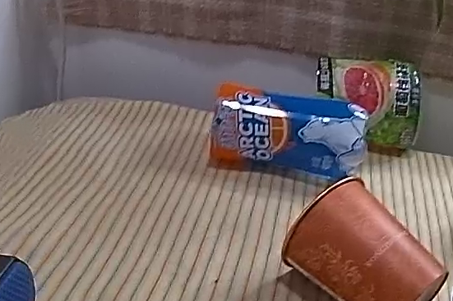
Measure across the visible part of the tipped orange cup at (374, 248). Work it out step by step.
Real span ≈ 5.9 cm
Opposite edges: (328, 295), (401, 222)
Apparent span = √((401 − 328)² + (295 − 222)²) = 103 px
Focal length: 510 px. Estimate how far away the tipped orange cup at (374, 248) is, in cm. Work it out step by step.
Depth = focal length × real span ÷ apparent span = 510 × 5.9 ÷ 103 = 29.2 cm
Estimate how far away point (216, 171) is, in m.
0.410
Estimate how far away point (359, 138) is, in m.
0.387
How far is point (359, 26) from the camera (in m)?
0.469
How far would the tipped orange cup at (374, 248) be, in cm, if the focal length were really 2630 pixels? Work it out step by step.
Depth = focal length × real span ÷ apparent span = 2630 × 5.9 ÷ 103 = 150.7 cm
